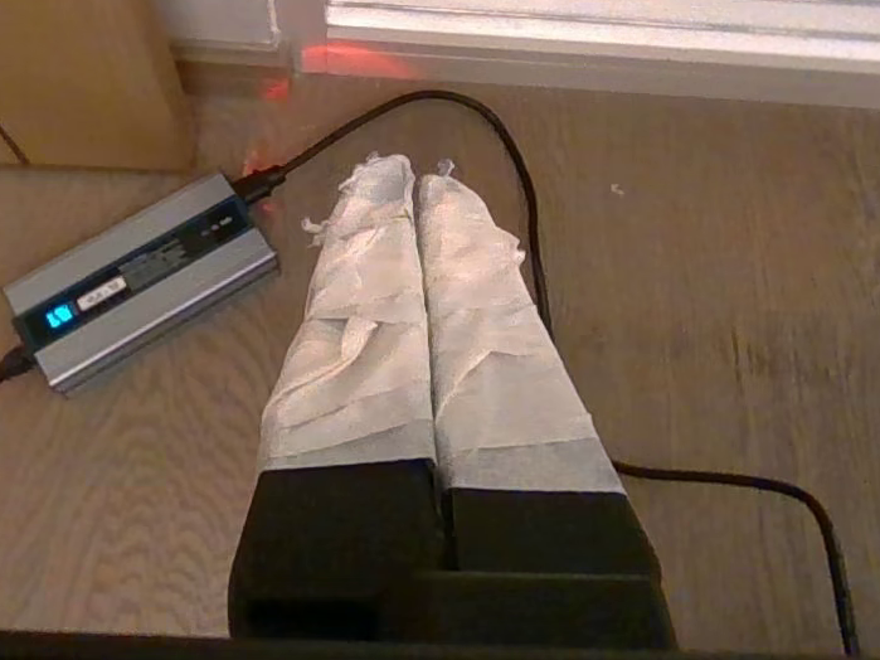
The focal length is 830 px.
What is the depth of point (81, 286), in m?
0.699
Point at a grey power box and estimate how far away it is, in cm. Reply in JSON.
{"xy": [184, 253], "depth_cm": 71.4}
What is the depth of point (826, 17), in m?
0.785
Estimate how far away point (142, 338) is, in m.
0.695
